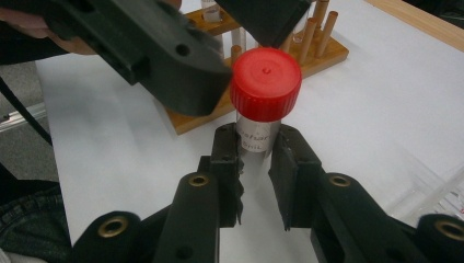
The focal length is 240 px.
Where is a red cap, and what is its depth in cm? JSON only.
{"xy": [266, 79], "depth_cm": 5.3}
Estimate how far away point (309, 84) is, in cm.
28.9
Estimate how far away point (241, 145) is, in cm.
9.0
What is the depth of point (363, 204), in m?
0.060
